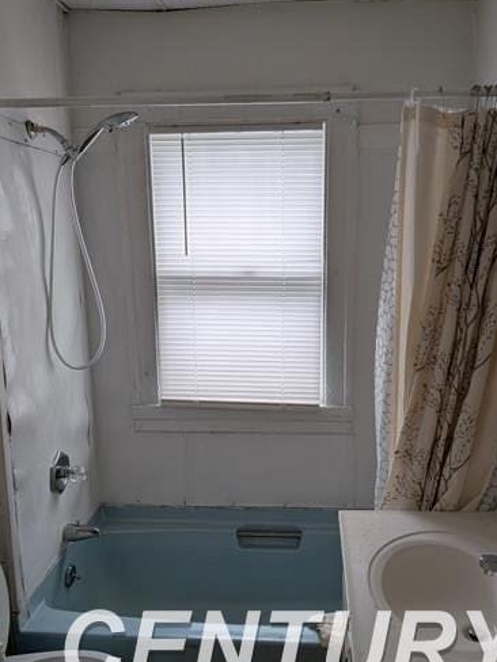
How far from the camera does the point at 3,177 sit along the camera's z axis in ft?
6.89

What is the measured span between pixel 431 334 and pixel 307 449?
1.06 m

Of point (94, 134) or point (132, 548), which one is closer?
point (94, 134)

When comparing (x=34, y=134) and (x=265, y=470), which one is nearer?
(x=34, y=134)

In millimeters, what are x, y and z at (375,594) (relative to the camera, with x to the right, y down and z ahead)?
(296, 616, 1491)

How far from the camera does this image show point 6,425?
204 cm

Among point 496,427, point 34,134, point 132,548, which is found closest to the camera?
point 496,427

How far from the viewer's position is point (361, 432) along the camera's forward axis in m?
2.72

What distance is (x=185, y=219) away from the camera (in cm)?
268

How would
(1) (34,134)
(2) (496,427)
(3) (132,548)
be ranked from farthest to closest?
(3) (132,548)
(1) (34,134)
(2) (496,427)

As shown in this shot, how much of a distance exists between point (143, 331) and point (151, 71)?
1023 millimetres

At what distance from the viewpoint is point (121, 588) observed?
8.91 feet

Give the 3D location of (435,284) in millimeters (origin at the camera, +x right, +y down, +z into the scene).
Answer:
(523, -130, 1838)

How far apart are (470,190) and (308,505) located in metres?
1.56

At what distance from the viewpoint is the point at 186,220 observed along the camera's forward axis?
2.68 metres

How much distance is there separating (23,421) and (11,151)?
0.87 m

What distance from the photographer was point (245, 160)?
103 inches

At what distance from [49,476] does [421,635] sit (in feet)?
4.85

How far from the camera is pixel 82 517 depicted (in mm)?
2696

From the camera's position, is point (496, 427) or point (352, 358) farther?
point (352, 358)

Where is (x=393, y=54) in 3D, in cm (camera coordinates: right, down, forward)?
(54, -103, 252)

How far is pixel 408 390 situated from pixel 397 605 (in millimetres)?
600

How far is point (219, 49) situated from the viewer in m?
2.58
